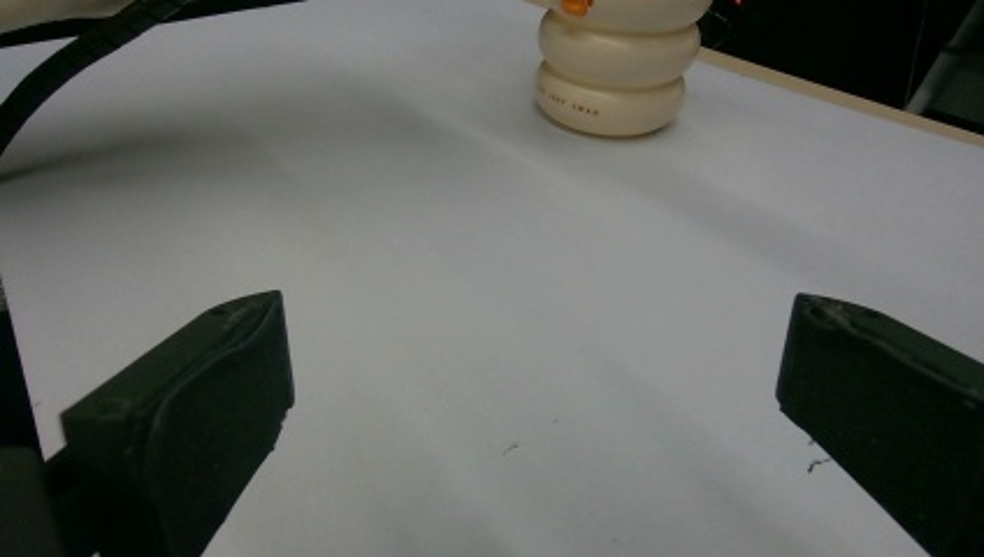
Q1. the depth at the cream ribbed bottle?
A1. Around 29.7 cm.

